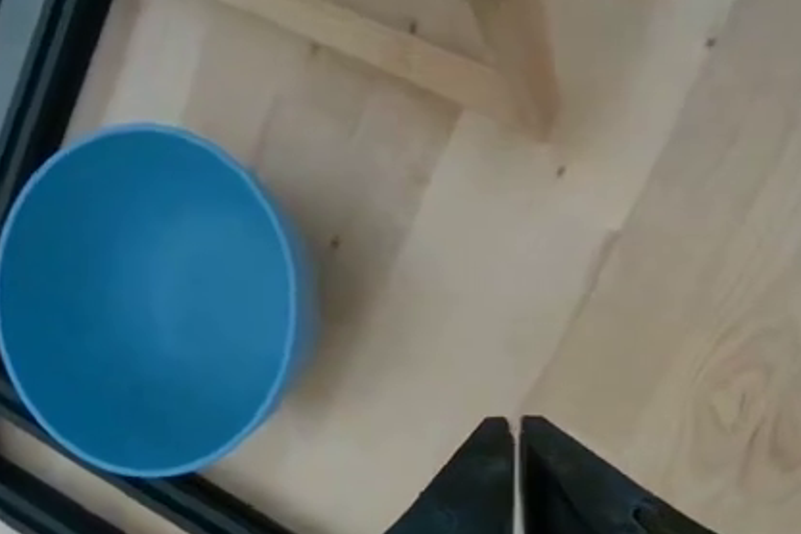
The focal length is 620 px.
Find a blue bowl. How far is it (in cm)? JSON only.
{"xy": [158, 310], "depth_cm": 32.8}
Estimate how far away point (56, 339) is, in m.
0.298
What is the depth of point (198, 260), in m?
0.322
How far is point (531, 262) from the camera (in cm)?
29.5
